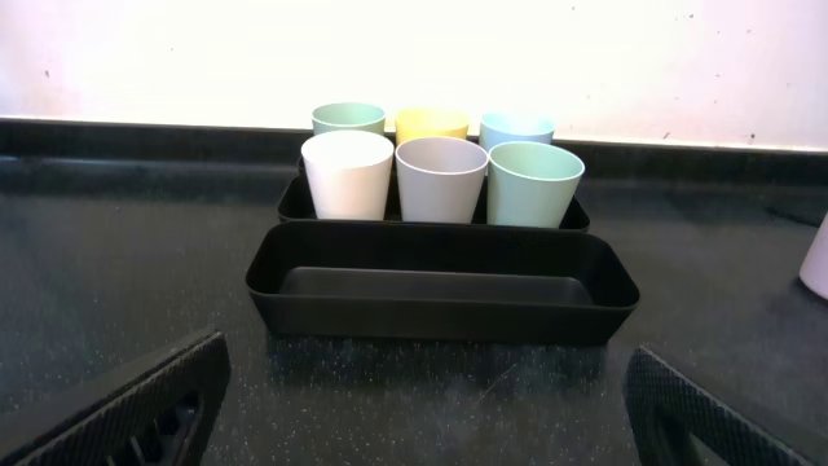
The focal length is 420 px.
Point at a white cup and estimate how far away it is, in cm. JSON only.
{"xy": [349, 155], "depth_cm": 39.0}
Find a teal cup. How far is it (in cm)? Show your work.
Location: (533, 181)
Edge pixels: (488, 182), (576, 186)
Span in the image = sqrt((576 - 488)^2 + (186 - 182)^2) = 88 px
Actual span ≈ 7.0 cm
Depth = focal length * actual span / span in the image = 420 * 7.0 / 88 = 33.4 cm
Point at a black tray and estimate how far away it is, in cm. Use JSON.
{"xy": [352, 278], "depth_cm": 34.6}
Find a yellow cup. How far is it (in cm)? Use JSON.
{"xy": [423, 122], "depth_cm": 45.4}
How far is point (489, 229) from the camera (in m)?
0.332
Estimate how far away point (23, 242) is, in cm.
38.1
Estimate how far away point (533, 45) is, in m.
0.451
